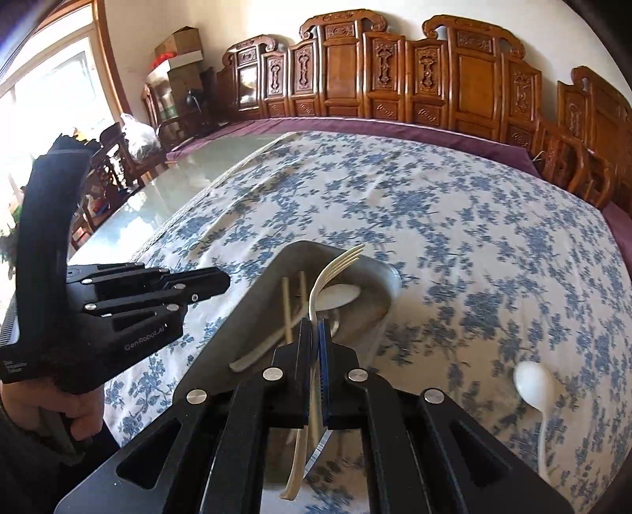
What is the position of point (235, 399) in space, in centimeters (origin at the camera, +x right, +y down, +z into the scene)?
(-2.5, 4.2, 6.6)

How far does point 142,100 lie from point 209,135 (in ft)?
2.882

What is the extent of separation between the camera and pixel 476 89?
703 mm

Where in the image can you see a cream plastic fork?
(336, 265)

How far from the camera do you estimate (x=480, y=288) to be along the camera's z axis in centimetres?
23.6

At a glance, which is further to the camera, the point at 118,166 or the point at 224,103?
the point at 224,103

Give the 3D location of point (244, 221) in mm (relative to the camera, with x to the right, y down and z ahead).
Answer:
(-115, -75, 386)

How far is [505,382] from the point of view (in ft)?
0.527

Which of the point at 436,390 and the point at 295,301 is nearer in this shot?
the point at 436,390

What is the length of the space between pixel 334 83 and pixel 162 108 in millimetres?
1301

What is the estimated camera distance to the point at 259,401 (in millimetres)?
66

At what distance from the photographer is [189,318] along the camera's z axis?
0.885 ft

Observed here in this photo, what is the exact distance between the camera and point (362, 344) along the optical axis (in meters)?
0.220

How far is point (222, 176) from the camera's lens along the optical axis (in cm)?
52.8

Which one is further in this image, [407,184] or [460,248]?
[407,184]

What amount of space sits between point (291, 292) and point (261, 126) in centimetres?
132.7

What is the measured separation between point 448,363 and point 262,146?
0.667 m

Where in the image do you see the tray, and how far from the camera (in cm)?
[253, 301], 22.3 cm

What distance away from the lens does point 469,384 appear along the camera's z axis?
172 mm
